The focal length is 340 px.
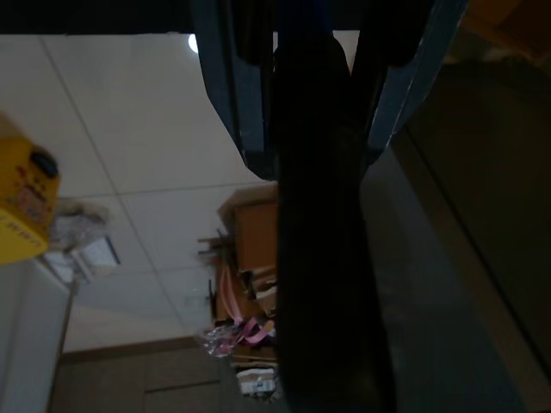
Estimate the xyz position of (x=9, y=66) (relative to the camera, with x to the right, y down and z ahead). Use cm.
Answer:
(-65.5, -35.7, 83.0)

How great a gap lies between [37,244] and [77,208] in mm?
313

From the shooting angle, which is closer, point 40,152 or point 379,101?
point 379,101

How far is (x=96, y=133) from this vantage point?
3.292 feet

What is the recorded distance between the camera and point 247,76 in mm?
62

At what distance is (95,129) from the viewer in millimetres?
993

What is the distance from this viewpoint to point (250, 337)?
1.369 meters

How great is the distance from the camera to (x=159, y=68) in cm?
88.4

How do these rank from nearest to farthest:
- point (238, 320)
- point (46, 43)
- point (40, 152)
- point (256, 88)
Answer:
point (256, 88) → point (46, 43) → point (40, 152) → point (238, 320)

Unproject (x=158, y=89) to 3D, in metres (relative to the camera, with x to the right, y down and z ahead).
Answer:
(-0.322, -0.334, 0.928)

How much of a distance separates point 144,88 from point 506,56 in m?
1.027

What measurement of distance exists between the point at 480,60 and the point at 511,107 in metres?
0.200

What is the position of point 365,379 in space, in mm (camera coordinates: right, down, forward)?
(15, 28, 56)

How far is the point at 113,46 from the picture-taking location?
0.829m

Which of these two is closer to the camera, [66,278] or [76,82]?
[76,82]

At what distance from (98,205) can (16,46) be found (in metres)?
0.573

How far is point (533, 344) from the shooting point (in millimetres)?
505

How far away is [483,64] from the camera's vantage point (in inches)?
36.56

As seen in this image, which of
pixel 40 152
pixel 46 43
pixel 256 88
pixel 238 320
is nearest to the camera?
pixel 256 88

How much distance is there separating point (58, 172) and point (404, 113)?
1246 millimetres

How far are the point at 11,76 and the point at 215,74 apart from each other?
3.498 ft

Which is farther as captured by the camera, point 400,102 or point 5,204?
point 5,204

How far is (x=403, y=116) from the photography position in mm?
70
